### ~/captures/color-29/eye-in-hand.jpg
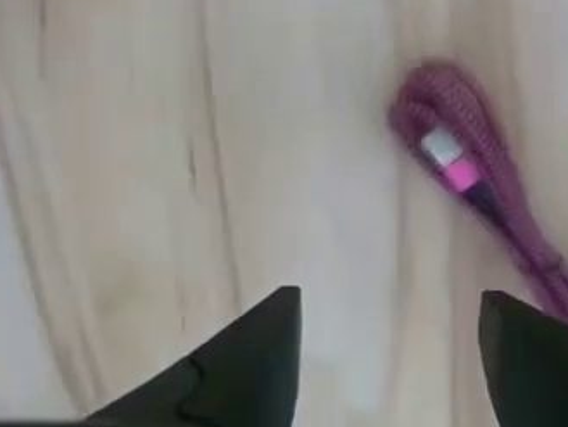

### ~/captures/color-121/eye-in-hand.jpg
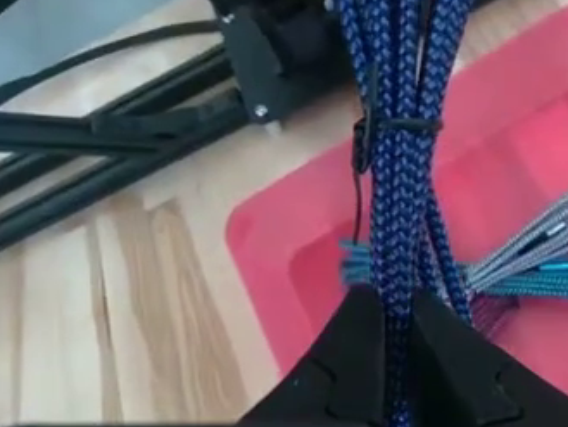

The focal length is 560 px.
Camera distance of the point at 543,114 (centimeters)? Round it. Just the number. 35
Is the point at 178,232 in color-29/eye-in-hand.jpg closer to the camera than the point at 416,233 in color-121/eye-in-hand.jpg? No
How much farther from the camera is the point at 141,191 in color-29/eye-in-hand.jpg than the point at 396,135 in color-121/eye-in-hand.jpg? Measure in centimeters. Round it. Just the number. 10
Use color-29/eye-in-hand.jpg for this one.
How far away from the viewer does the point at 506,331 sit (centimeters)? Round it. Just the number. 9
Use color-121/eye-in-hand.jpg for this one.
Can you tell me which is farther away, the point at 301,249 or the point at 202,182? point at 202,182
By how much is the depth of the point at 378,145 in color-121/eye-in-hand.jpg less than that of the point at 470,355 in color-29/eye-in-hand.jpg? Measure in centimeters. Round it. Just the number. 12
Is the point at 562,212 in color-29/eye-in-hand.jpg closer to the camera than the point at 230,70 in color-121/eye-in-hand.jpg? Yes
